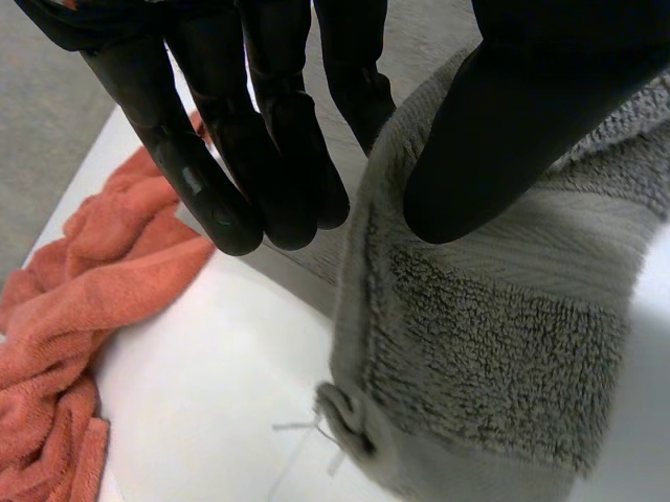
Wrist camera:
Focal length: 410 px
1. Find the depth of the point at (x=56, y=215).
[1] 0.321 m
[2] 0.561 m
2
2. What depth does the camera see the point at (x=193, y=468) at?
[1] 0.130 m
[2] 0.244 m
2
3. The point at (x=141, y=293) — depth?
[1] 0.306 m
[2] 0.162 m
1
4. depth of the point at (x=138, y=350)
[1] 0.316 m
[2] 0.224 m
1
